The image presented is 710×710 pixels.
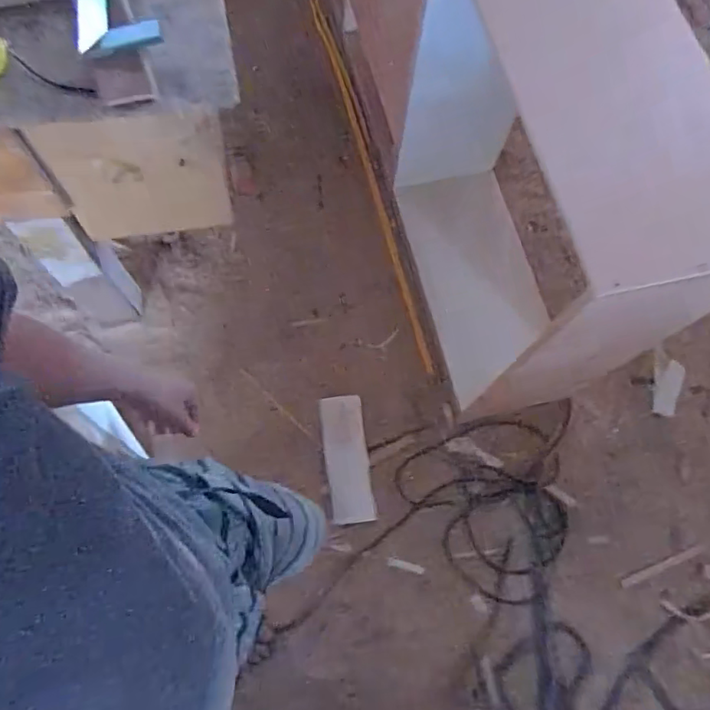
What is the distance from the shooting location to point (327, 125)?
1.569m

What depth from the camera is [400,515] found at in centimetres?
140.3

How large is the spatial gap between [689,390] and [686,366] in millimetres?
64

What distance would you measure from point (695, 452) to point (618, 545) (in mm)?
325

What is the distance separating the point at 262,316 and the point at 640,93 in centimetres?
105.9

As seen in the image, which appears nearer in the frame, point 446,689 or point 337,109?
point 446,689

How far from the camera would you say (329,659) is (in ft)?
4.335

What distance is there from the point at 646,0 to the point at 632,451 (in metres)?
1.013

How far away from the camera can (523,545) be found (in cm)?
140.6

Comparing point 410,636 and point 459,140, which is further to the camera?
point 459,140

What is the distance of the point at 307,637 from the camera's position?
4.389 ft

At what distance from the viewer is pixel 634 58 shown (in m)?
1.243

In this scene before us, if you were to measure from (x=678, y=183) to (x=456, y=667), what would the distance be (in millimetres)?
1275

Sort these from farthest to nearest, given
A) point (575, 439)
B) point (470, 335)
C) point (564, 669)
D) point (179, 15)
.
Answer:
point (470, 335)
point (575, 439)
point (564, 669)
point (179, 15)

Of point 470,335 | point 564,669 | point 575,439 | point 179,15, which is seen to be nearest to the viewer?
point 179,15

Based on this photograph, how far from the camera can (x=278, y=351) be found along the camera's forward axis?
1545 mm

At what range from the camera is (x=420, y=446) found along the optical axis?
4.763 feet

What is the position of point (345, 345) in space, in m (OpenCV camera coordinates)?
(-0.028, -0.028, 1.549)

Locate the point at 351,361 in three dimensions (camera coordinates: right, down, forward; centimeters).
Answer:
(-1.1, 1.6, 154.1)

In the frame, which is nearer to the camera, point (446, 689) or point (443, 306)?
point (446, 689)

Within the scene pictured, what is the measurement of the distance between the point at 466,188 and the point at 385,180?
246 millimetres

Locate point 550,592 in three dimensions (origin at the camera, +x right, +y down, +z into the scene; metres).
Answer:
(0.453, 0.551, 1.368)

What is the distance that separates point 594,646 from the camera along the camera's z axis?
130.5 cm
